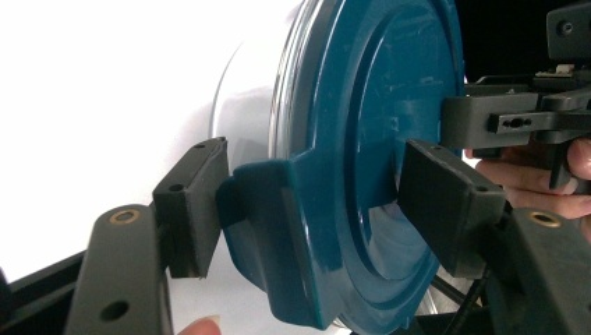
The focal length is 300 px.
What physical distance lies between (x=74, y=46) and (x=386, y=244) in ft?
0.51

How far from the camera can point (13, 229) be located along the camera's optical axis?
103 mm

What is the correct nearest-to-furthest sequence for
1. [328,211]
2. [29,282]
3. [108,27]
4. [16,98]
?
[29,282], [328,211], [16,98], [108,27]

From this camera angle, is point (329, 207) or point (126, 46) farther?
point (126, 46)

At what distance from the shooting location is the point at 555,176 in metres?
0.17

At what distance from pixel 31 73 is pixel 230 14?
0.12 meters

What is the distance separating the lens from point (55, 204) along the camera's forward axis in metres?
0.11

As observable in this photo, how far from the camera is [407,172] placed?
104 millimetres

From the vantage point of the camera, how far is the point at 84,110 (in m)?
0.13

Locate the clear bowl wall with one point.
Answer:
[244,110]

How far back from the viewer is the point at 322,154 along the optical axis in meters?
0.08

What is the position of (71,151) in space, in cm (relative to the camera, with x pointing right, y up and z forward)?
(-9.0, 0.7, 12.0)

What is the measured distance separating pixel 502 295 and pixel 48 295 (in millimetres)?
96

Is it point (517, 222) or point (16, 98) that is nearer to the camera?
point (517, 222)

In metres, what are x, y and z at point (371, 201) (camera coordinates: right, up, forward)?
(0.026, -0.012, 0.104)

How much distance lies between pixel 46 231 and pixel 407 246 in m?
0.15

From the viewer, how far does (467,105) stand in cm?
13.1

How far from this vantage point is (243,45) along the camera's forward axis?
0.640ft
